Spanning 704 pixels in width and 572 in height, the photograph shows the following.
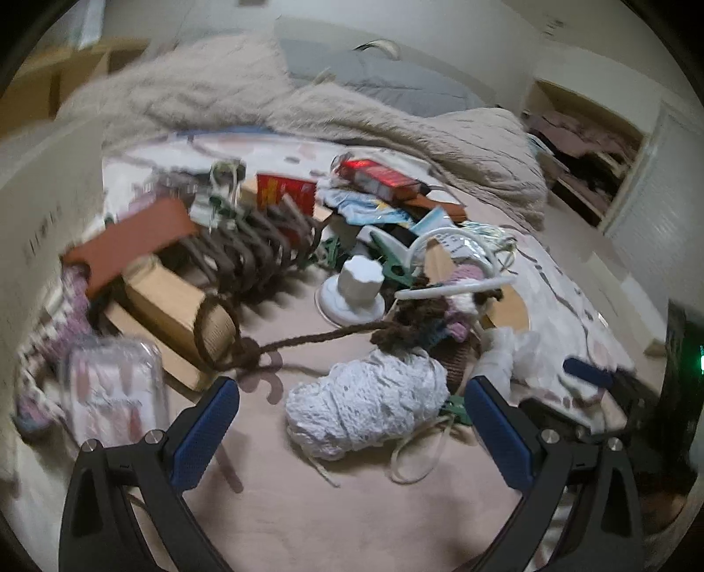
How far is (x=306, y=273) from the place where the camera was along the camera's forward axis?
8.40 inches

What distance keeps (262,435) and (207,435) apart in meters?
0.054

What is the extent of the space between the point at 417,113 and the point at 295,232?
2.765 feet

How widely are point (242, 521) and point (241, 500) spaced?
0.039 ft

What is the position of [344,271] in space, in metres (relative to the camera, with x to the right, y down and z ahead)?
(-0.003, -0.020, 0.181)

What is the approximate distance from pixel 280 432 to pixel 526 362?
0.186 meters

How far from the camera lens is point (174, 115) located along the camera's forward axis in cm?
35.1

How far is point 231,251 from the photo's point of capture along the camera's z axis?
15.5 centimetres

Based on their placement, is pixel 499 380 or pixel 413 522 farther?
pixel 499 380

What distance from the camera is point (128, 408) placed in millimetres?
101

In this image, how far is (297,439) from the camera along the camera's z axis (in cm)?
11.3

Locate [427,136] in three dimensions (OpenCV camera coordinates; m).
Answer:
(0.158, -0.335, 0.457)

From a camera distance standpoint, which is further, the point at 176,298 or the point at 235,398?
the point at 176,298

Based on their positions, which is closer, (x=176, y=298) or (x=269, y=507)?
(x=269, y=507)

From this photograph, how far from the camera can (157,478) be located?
0.046 m

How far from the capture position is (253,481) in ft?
0.346

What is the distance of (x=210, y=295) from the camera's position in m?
0.132
